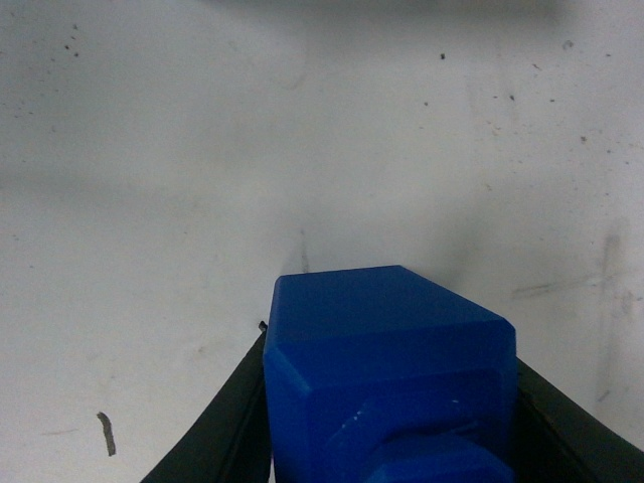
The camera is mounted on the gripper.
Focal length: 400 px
camera to pixel x=376, y=64 distance pls
Answer:
Roughly 13.5 cm.
Which is nearer to the camera, would you say: pixel x=432, y=446 or pixel x=157, y=68?
Answer:
Pixel x=432, y=446.
Ranking pixel x=614, y=337 and pixel x=151, y=276 by distance from the camera, which comes out farther?
Answer:
Pixel x=614, y=337.
Between pixel x=471, y=195 and pixel x=157, y=68, what's the distance?
Answer:
Roughly 11.3 cm.
Check whether the distance from the camera to pixel x=530, y=181 is below 7 cm. Answer yes or no.
Answer:
No.
how far apart pixel x=432, y=446 and pixel x=530, y=181
Answer:
Roughly 11.8 cm.
What's the distance to pixel x=471, y=195 from the camera position?
Answer:
Roughly 14.4 cm.
Kindly provide the distance between pixel x=614, y=337 and pixel x=376, y=64.
Answer:
Roughly 14.0 cm.
